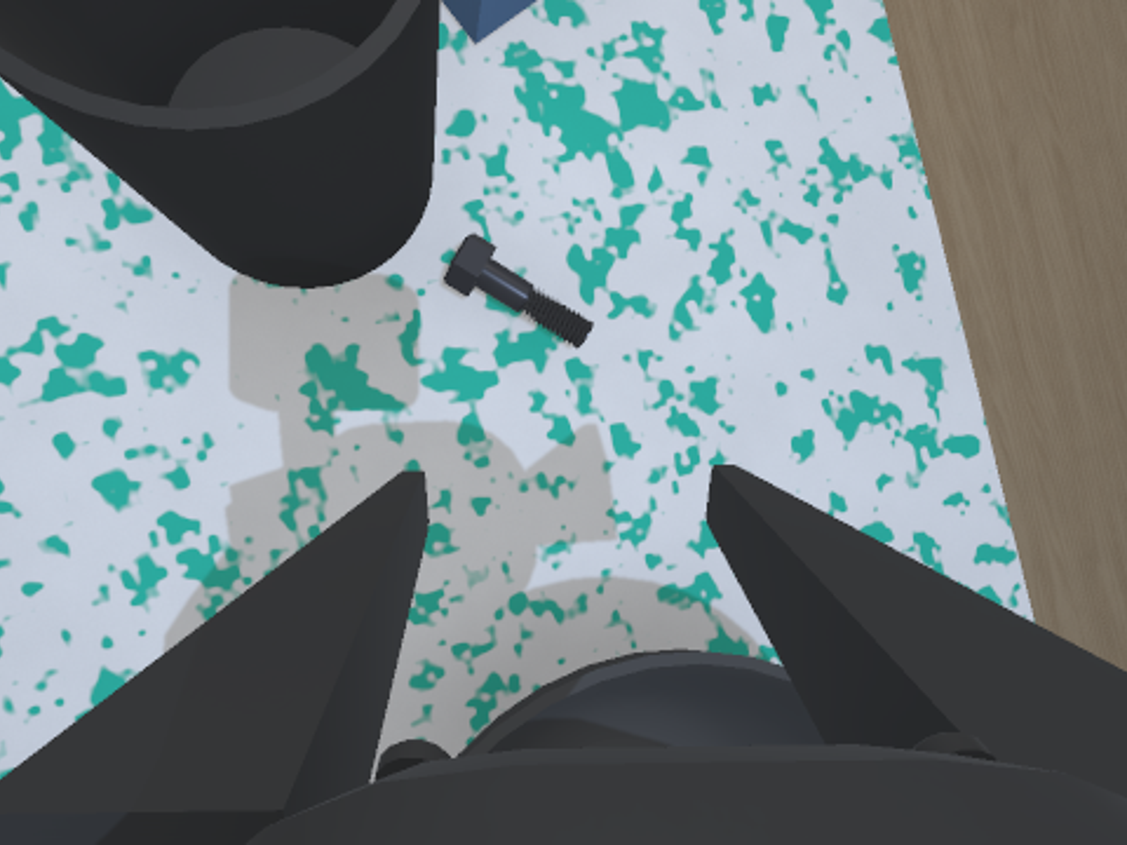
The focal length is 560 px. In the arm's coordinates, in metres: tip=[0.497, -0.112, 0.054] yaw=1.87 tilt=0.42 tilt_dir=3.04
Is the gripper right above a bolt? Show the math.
Bolt: pixel (513, 289)
Spot straight below the gripper: (518, 474)
Error right in the image ≈ -0.003 m
Error up in the image ≈ 0.055 m
Image right, in the arm's axes = (cos(yaw), sin(yaw)) = (cos(1.87), sin(1.87)) = (-0.295, 0.956)
Image up, in the arm's axes = (-sin(yaw), cos(yaw)) = (-0.956, -0.295)
Move = error right · image right + error up · image up = -0.003 · (-0.295, 0.956) + 0.055 · (-0.956, -0.295) = (-0.052, -0.019) m
Goal = tip + move = (0.497, -0.112) + (-0.052, -0.019) = (0.445, -0.131) m
Length of the move = √((-0.052)² + (-0.019)²) = 0.055 m
Lined up (within 0.02 m)? 0.055 ≥ 0.02, so no
